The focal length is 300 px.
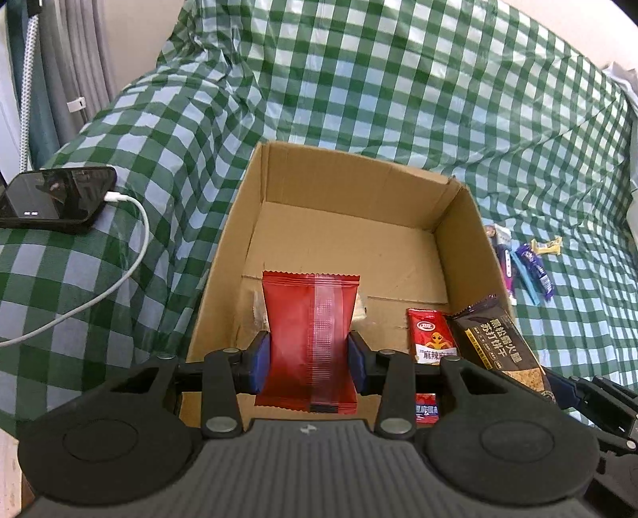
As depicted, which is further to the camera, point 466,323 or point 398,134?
point 398,134

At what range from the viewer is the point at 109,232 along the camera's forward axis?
222mm

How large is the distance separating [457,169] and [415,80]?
195 mm

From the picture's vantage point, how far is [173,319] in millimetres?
307

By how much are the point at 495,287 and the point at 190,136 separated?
1.354ft

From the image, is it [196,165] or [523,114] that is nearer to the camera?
[196,165]

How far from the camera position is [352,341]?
133mm

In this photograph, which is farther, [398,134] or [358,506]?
[398,134]

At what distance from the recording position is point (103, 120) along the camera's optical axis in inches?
11.04

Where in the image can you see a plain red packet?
(308, 343)

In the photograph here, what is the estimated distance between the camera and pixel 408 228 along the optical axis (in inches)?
16.38

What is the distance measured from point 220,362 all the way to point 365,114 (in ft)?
1.80

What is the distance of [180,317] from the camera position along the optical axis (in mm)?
307

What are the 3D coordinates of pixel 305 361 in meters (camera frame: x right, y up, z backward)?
(-0.002, -0.047, -0.140)

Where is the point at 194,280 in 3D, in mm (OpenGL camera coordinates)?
(-143, -17, -346)

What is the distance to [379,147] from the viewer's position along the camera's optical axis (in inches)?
19.71

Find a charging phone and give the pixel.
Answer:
(52, 197)

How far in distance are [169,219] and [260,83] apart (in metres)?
0.34

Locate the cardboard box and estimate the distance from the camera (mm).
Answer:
(359,191), 377 mm

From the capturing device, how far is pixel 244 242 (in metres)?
0.32
